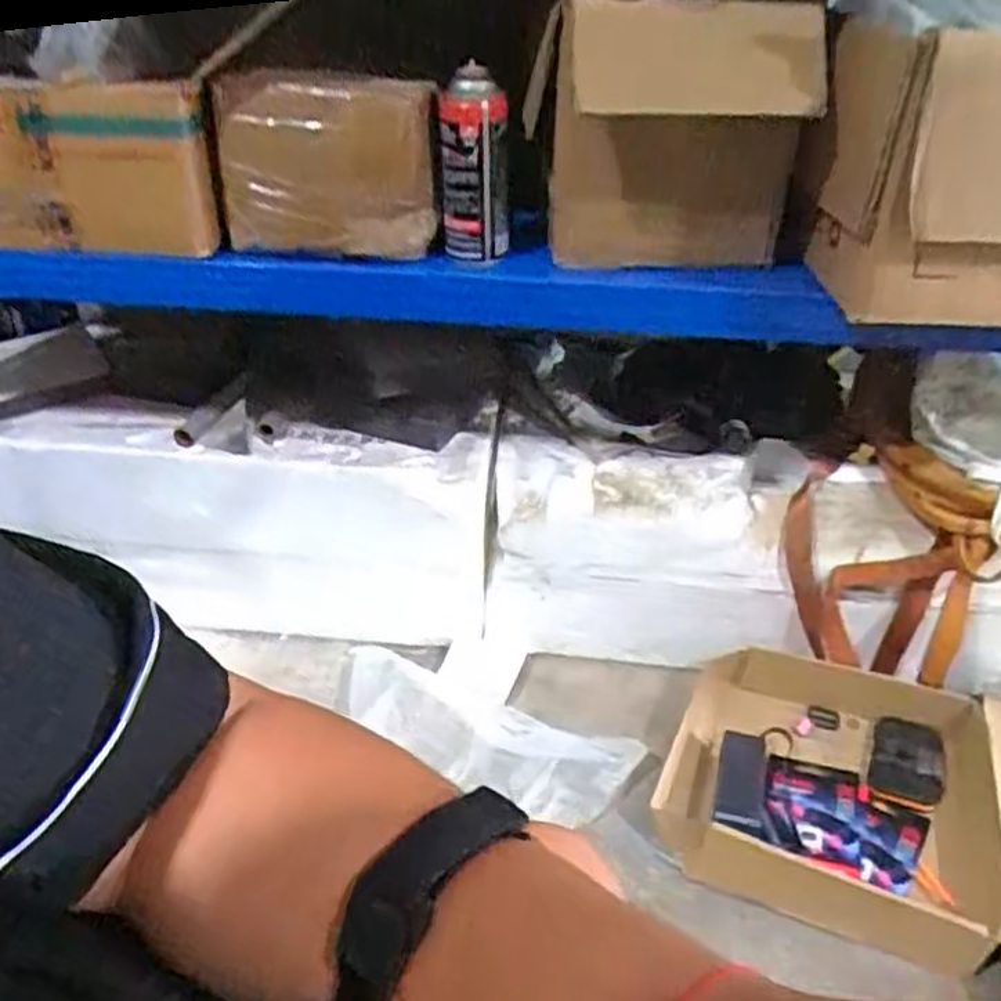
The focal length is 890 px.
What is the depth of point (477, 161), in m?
0.842
